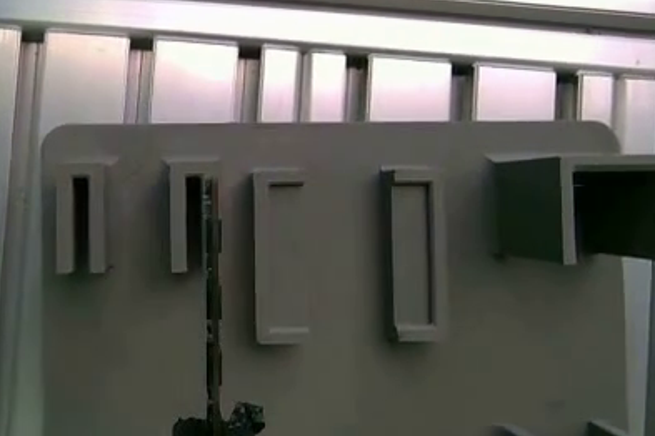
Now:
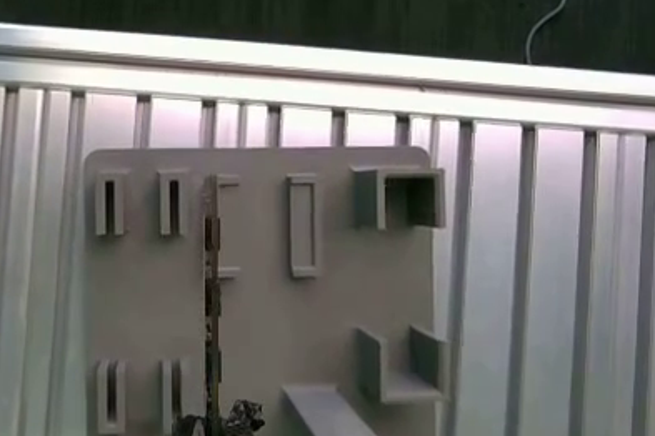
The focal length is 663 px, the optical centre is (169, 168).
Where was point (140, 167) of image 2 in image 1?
[135, 154]
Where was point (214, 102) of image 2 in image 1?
[257, 48]
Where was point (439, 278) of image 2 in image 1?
[630, 339]
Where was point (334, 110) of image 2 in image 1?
[454, 62]
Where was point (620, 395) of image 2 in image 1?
out of view
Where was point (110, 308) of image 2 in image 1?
[86, 393]
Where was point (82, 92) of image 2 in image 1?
[40, 32]
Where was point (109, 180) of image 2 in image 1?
[79, 176]
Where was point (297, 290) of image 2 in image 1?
[402, 364]
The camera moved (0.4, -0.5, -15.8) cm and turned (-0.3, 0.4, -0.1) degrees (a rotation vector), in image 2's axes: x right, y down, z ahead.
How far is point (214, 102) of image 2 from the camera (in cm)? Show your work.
Same point in image 1: (257, 48)
Lens distortion: small
Corrected for the turn = (257, 48) rotated by (0.3, -0.4, 0.1) degrees = (253, 45)
Disparity in y = 45 − 102 = -57 px
Pixels from centre = 45 − 168 = -123 px
Depth = (focal length × move down − pixels from centre × move ahead) / disparity = (663 × (-0.5) − (-123) × (-15.8)) / (-57) = (-331.5 − 1943.4) / (-57) = -2274.9 / (-57) = 39.9 cm
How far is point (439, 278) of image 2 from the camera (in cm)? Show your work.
Same point in image 1: (630, 339)
Lens distortion: too large to triangulate
Depth ≈ 39.9 cm
